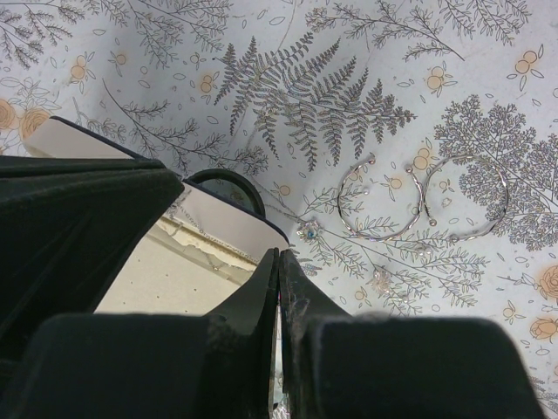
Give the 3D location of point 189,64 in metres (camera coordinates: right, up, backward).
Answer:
(-0.076, 0.122, -0.277)

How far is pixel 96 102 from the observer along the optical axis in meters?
0.294

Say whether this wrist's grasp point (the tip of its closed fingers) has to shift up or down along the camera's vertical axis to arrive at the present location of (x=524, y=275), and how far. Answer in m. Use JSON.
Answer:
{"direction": "down", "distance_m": 0.030}

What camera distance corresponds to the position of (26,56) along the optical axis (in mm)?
297

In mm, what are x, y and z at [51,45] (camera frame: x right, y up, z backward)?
(-199, 145, -292)

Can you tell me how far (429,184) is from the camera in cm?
26.4

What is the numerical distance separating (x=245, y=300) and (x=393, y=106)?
22.2 centimetres

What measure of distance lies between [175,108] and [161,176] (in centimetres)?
17.6

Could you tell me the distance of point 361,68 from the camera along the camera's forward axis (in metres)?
0.259

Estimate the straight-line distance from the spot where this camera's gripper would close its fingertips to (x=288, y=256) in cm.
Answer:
1.6

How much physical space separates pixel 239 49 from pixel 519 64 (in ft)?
0.683

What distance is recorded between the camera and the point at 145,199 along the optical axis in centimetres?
12.7

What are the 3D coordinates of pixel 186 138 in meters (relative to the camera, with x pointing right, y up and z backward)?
(-0.081, 0.063, -0.287)

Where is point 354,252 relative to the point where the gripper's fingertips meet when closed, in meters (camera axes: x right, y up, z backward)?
(0.060, -0.014, -0.131)

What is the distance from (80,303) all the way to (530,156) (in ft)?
0.977

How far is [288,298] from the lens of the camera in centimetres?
9.1

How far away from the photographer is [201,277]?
266 mm

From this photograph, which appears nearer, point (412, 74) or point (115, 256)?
point (115, 256)

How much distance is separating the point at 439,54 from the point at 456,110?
4.3cm

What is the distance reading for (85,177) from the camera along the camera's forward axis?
4.32 inches

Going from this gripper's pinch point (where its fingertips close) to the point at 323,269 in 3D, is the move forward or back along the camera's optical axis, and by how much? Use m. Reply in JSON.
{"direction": "forward", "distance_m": 0.137}

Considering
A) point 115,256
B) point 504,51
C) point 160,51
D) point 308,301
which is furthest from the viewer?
point 160,51

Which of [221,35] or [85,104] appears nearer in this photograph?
[221,35]

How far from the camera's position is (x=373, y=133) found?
0.265 meters

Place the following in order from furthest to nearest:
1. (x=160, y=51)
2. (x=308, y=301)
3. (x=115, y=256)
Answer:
1. (x=160, y=51)
2. (x=115, y=256)
3. (x=308, y=301)

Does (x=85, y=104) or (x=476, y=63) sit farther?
(x=85, y=104)

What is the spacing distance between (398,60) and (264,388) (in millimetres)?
259
